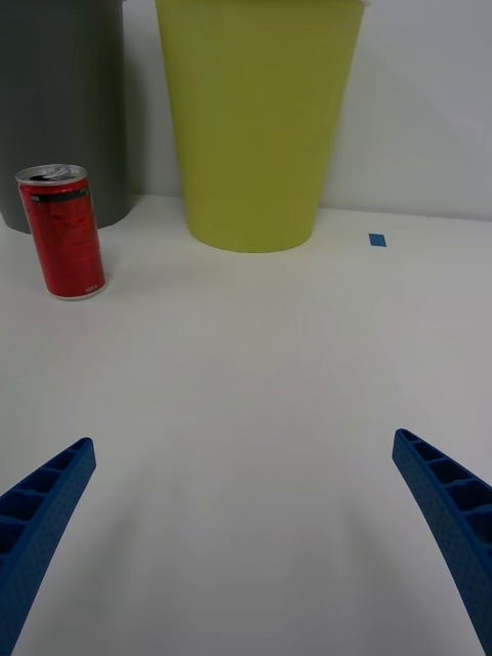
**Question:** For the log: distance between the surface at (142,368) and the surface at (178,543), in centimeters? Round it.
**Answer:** 13

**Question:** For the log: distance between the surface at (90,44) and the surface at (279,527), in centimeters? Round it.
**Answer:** 45

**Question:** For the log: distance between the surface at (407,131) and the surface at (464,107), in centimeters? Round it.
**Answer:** 7

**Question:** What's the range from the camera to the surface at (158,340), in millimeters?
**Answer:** 317

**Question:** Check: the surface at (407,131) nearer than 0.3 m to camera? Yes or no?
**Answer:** no

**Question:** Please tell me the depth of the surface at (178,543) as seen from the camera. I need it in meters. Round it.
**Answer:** 0.19

